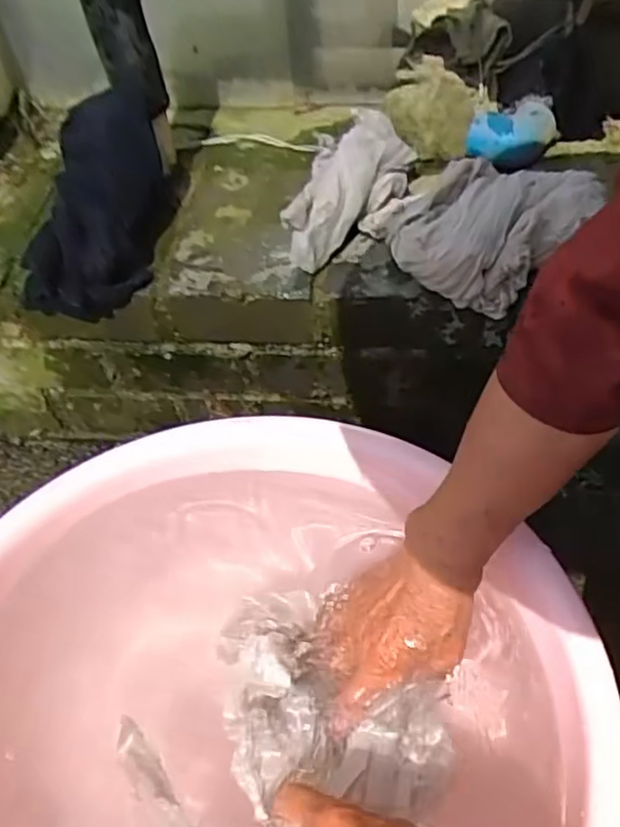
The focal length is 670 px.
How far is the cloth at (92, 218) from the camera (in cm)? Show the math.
Opposite edges: (136, 91), (68, 317)
Physical size ≈ 18.5 cm
Size in the image = √((136 − 68)² + (317 − 91)²) = 236 px
Distance from the camera = focal length × physical size / size in the image = 670 × 18.5 / 236 = 52.5 cm
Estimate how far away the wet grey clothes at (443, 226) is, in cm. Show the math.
Opposite edges: (319, 140), (591, 216)
Physical size ≈ 20.9 cm
Size in the image = √((591 − 319)² + (216 − 140)²) = 282 px
Distance from the camera = focal length × physical size / size in the image = 670 × 20.9 / 282 = 49.7 cm
